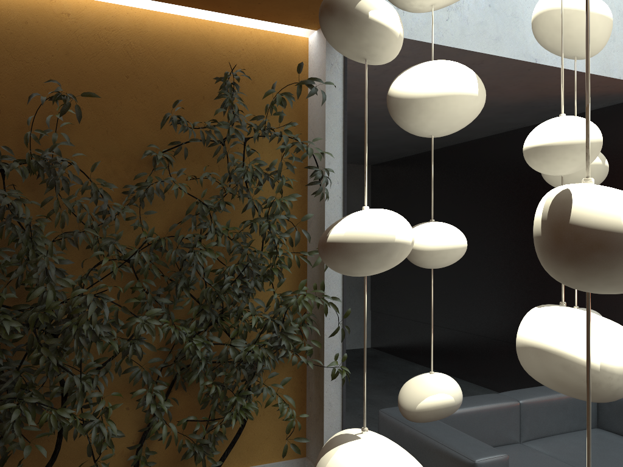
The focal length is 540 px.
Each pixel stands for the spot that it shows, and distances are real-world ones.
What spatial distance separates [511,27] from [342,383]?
105 inches

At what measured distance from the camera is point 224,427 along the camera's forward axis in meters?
2.75

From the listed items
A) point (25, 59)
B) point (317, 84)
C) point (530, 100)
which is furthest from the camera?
point (530, 100)

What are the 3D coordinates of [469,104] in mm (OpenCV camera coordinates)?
(190, -156, 650)

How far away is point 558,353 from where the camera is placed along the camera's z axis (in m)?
0.49

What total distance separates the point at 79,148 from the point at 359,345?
668 cm

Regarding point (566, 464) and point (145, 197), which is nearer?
point (145, 197)

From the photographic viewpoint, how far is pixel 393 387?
642 cm

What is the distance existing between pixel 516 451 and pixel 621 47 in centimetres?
313

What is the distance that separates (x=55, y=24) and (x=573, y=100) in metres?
4.18

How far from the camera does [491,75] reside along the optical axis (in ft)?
13.5

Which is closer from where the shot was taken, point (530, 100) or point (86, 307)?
point (86, 307)

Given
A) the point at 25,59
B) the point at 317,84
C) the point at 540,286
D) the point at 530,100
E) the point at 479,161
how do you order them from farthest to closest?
the point at 479,161, the point at 540,286, the point at 530,100, the point at 317,84, the point at 25,59

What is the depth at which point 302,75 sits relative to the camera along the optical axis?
3.34m

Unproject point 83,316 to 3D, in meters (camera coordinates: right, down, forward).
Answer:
(-0.99, 0.36, 2.34)

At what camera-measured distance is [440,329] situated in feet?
23.7

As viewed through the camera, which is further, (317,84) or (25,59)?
(317,84)

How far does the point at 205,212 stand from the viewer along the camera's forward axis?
282 centimetres

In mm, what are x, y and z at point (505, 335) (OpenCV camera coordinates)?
(2203, 1159, 6135)

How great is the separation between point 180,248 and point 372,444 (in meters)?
2.68

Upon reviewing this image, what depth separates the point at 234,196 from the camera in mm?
2880

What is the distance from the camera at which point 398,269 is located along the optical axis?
26.7ft

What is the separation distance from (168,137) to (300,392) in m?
1.70
